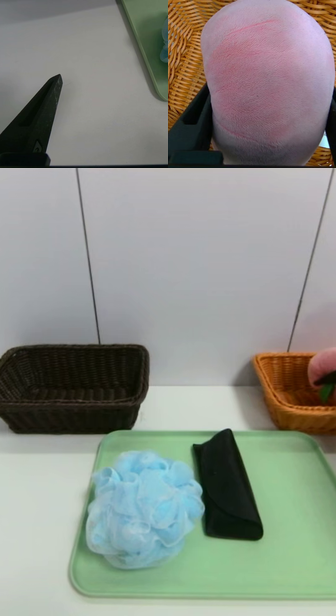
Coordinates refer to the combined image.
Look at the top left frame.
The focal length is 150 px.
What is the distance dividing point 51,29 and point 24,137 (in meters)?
0.243

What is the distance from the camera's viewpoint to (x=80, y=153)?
0.788ft

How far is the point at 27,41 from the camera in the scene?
0.896ft

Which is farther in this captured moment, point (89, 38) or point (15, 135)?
point (89, 38)

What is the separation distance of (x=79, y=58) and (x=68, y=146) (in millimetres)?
149

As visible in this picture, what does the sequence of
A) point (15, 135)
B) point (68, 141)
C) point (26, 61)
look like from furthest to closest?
point (26, 61)
point (68, 141)
point (15, 135)

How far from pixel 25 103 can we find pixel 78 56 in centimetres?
11.6

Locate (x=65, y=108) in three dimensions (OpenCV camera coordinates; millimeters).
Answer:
(-29, 40, 253)

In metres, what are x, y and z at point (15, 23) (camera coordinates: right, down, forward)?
(-0.117, -0.105, 0.278)

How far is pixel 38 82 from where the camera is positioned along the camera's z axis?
10.22 inches

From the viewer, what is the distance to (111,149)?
0.243 m

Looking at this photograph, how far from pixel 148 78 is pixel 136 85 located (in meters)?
0.029

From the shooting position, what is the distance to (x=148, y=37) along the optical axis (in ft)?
0.946

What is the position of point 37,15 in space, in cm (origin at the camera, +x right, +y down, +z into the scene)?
(-8.2, -12.4, 28.5)

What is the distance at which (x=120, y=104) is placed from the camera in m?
0.260

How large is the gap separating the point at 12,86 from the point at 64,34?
12.4 cm

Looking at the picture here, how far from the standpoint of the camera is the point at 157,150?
0.246m

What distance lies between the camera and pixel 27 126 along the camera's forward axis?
0.079 m

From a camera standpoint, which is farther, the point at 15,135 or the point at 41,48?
the point at 41,48

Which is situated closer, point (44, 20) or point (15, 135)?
point (15, 135)

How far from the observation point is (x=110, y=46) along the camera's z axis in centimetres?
28.1

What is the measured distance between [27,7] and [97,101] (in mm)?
209

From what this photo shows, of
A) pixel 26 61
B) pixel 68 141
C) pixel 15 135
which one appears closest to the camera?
pixel 15 135
